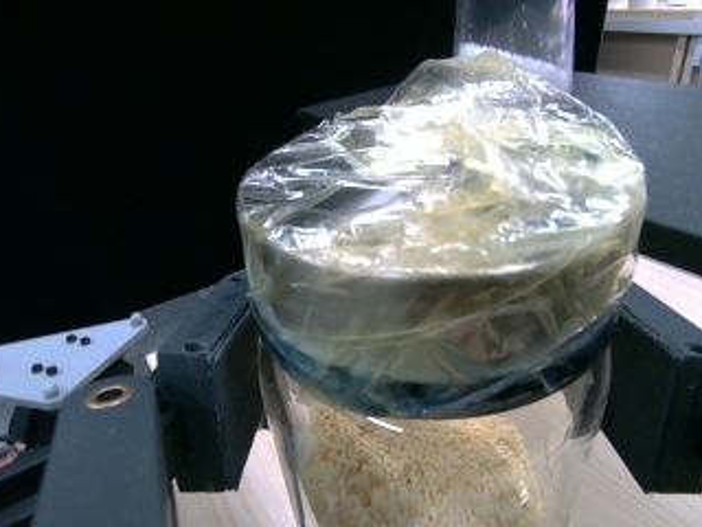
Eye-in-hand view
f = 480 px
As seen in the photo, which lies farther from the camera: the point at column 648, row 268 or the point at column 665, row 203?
the point at column 648, row 268

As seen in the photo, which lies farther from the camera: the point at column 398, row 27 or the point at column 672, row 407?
the point at column 398, row 27

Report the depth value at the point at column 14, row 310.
1.179 m

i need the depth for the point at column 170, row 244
1.304 m

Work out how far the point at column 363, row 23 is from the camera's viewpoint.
1.276 m

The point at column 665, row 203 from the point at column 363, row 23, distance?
1.269 m

